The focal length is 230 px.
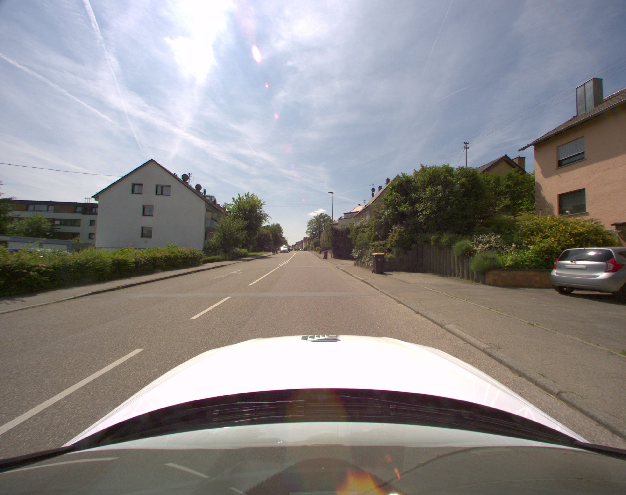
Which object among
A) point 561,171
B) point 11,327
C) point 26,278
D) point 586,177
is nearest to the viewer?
point 11,327

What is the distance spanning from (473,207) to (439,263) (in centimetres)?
356

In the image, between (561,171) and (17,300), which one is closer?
(17,300)

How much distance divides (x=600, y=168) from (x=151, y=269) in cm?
2371

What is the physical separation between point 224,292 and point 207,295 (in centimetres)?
57

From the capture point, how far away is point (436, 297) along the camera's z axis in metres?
6.49

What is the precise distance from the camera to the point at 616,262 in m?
6.25

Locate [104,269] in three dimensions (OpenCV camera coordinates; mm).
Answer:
(-8804, 948, 9678)

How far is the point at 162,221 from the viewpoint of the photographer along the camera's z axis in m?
28.9

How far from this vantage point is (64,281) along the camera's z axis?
27.4ft

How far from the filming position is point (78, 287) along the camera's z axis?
328 inches

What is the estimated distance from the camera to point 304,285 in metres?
9.59

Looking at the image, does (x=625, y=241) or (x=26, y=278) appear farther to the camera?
(x=625, y=241)

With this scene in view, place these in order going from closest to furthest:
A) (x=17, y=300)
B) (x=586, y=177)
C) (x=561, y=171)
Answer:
(x=17, y=300)
(x=586, y=177)
(x=561, y=171)

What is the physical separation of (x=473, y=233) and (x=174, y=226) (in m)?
30.8

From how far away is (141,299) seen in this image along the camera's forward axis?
721cm

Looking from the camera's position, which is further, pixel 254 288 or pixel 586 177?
pixel 586 177

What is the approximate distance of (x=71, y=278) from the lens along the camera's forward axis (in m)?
8.68

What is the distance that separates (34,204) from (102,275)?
2680 inches

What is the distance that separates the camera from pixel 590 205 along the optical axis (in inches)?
473

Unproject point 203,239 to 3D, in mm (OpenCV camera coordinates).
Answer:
(-14398, -844, 29637)

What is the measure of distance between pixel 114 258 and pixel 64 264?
1.97 meters

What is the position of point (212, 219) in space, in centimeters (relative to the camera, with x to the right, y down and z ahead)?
(-1362, -348, 3055)
